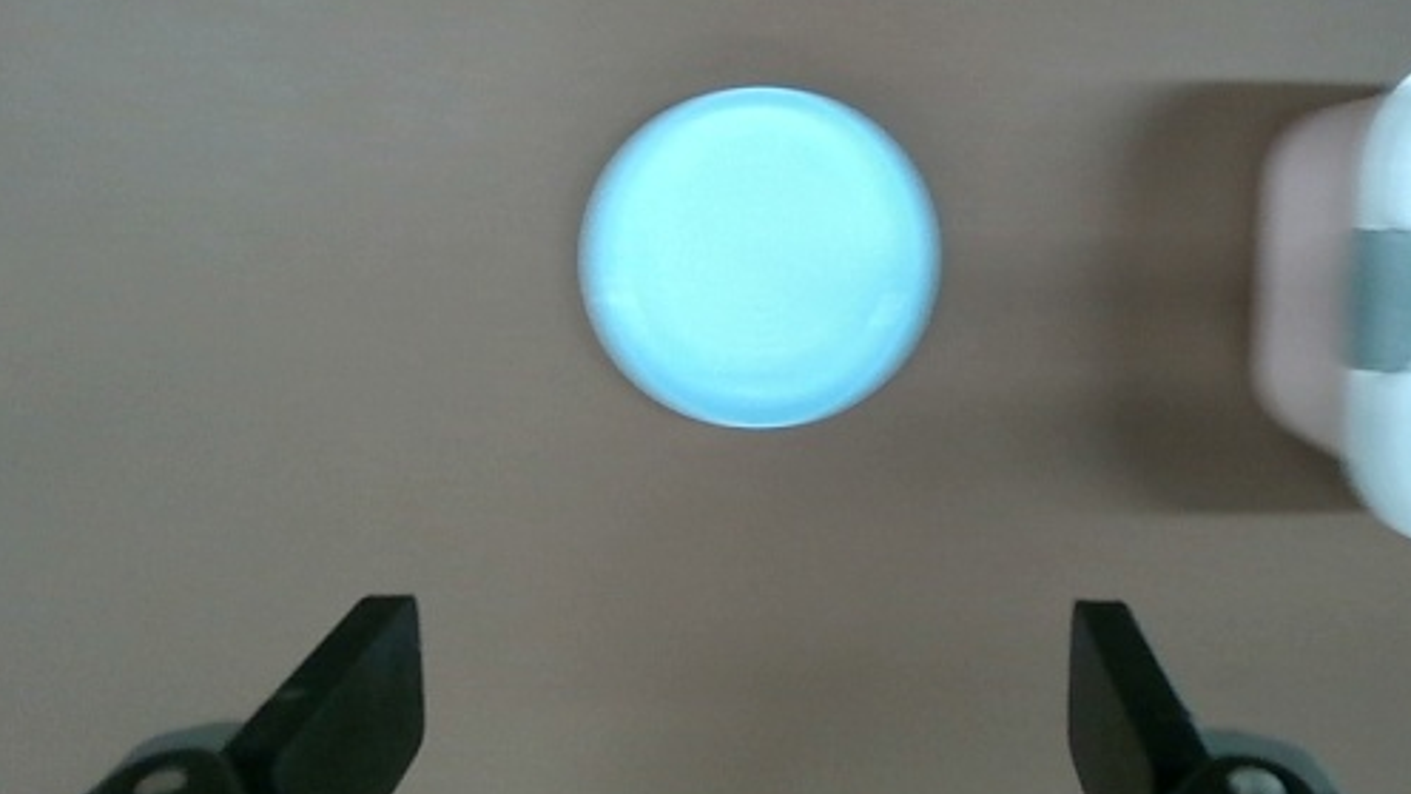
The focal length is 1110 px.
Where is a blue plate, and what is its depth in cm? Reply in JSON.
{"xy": [758, 263], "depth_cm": 61.6}
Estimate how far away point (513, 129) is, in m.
0.599
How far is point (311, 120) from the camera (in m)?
0.585
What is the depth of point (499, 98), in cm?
59.6
